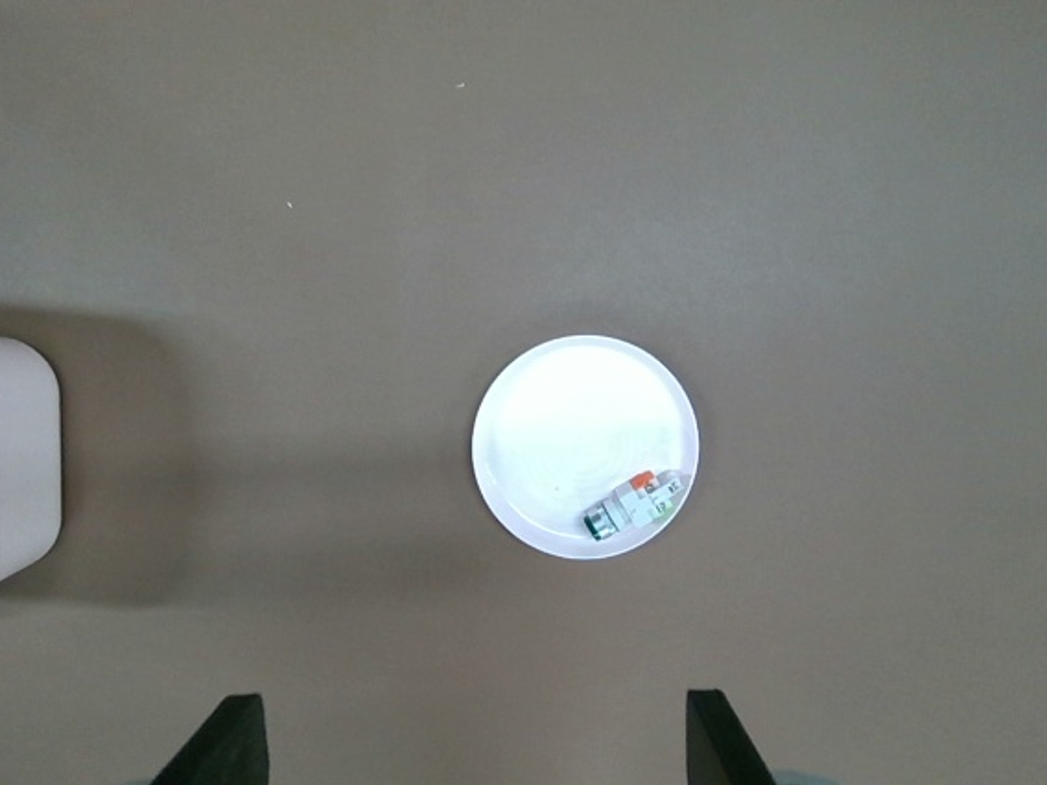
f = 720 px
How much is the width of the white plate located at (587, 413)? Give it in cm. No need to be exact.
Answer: 18 cm.
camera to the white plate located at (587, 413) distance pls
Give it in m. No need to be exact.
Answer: 0.59 m.
